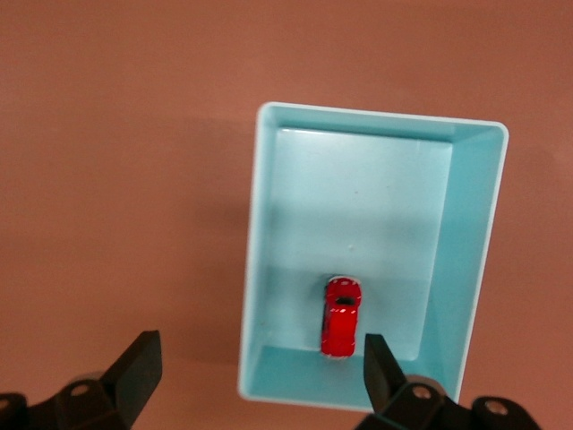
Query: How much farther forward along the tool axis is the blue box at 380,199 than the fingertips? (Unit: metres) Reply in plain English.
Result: Depth-wise, along the approach, the blue box at 380,199 lies in front of the fingers by 0.287 m.
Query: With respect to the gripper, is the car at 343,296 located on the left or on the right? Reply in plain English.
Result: In the photo, the car at 343,296 is found to the right of the gripper.
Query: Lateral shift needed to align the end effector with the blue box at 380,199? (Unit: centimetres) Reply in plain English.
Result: The TCP must translate sideways to align with the blue box at 380,199, by 13.2 cm right.
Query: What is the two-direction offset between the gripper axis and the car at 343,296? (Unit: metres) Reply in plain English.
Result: The in-plane displacement from the gripper axis to the car at 343,296 amounts to 0.081 m right and 0.070 m down.
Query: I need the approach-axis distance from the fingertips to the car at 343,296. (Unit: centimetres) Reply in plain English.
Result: In the pointing direction, the distance still to close between the jaws and the car at 343,296 is 26.1 cm.
